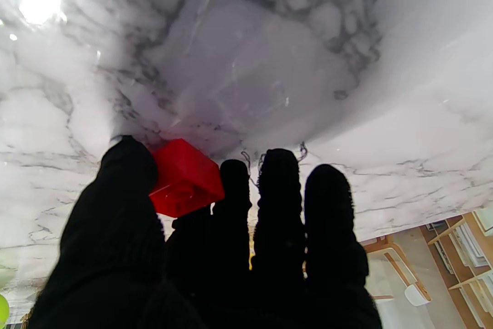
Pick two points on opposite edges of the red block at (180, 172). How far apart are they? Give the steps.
Real size ≈ 3.5 cm
Opposite edges: (167, 141), (196, 210)
Size in the image = √((196 − 167)² + (210 − 141)²) = 75 px
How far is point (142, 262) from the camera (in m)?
0.063
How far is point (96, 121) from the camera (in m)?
0.098
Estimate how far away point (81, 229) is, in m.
0.066
